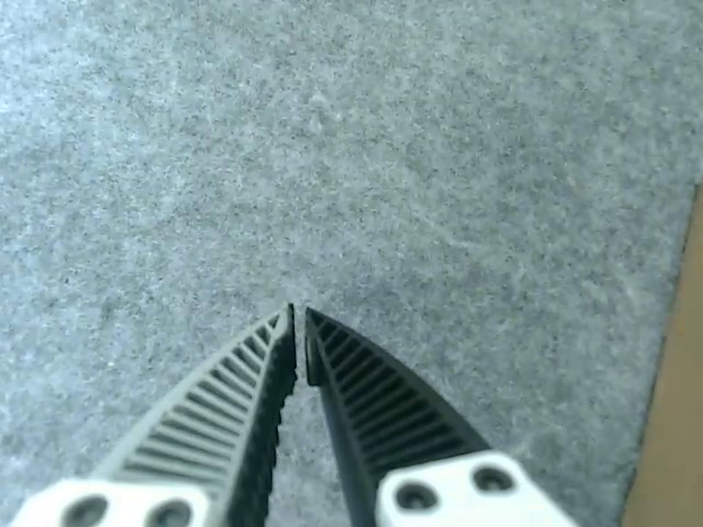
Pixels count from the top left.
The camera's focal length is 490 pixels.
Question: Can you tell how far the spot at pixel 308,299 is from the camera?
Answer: 182 millimeters from the camera.

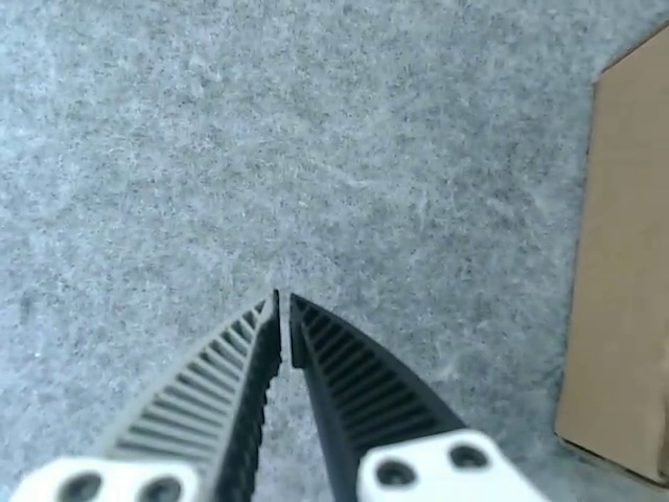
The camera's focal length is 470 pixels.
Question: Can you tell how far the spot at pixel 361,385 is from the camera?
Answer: 96 millimeters from the camera.

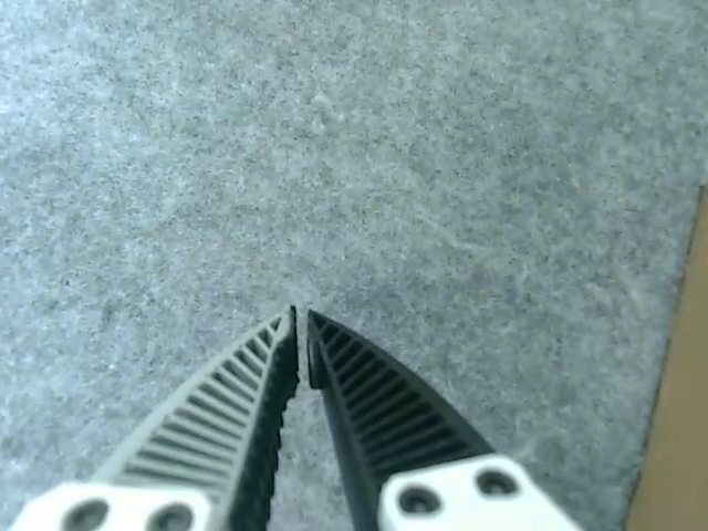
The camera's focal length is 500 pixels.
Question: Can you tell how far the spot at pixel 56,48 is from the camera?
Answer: 176 millimeters from the camera.

